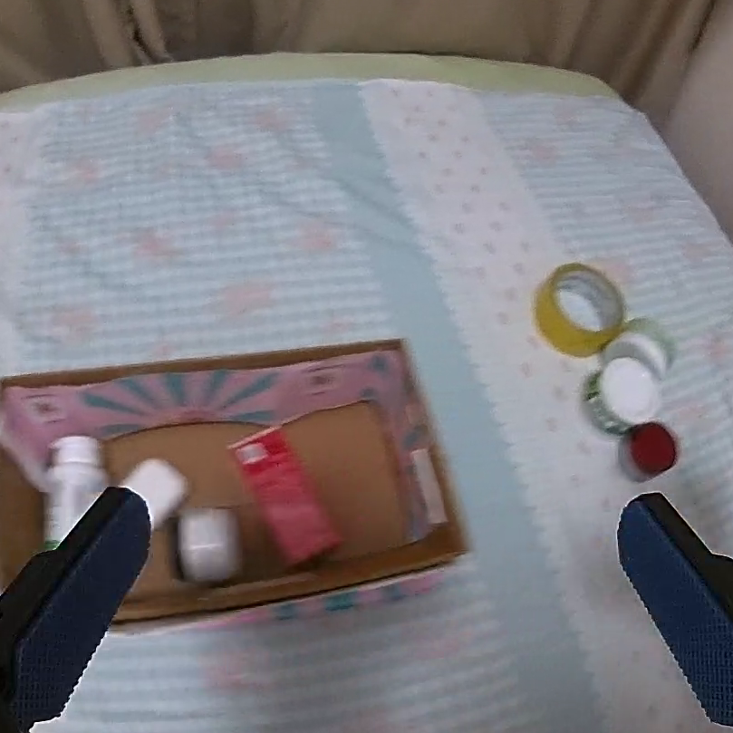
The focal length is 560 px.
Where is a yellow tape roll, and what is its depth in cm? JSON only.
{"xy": [582, 308], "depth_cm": 57.6}
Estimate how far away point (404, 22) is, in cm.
72.4
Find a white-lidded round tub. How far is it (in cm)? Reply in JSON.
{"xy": [627, 391], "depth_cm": 48.4}
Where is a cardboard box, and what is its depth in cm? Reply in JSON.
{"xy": [428, 498], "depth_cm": 38.2}
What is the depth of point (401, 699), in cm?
35.1
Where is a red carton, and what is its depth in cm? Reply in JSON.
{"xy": [284, 494], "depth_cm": 38.8}
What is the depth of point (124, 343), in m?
0.457
